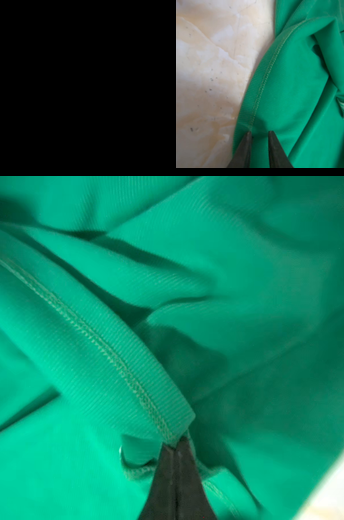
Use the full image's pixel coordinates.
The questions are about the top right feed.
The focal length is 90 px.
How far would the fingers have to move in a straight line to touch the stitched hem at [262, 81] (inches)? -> About 2.1 inches straight-line.
